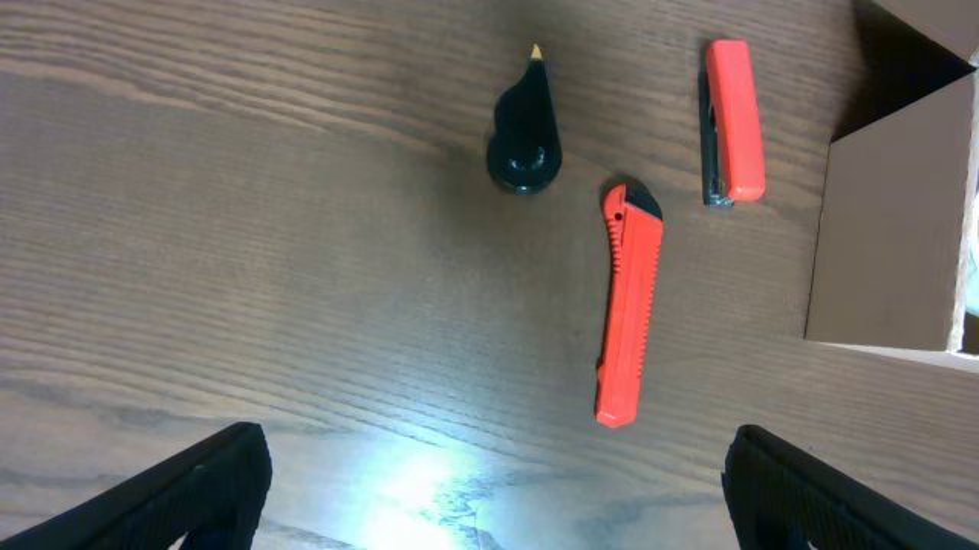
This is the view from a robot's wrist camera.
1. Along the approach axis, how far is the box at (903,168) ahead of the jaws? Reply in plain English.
The forward distance from the fingertips along the approach axis to the box at (903,168) is 19.1 cm.
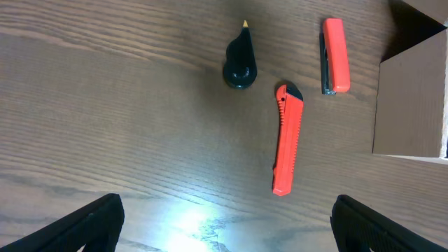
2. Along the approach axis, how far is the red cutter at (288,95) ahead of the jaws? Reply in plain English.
The forward distance from the fingertips along the approach axis to the red cutter at (288,95) is 22.3 cm.
